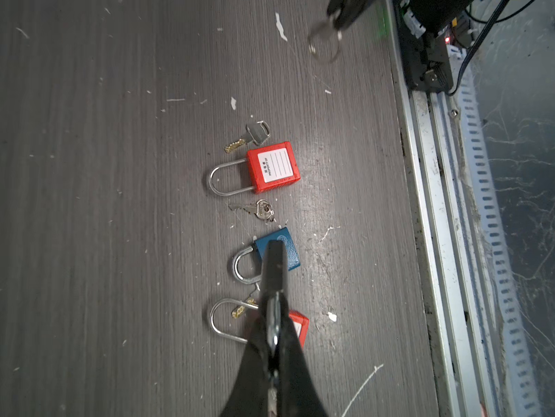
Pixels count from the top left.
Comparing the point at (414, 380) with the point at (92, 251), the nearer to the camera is the point at (92, 251).
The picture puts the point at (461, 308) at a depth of 29 centimeters.
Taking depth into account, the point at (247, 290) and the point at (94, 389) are 13 centimeters apart.
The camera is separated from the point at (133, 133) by 21 centimeters.
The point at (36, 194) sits 19 centimeters from the camera.
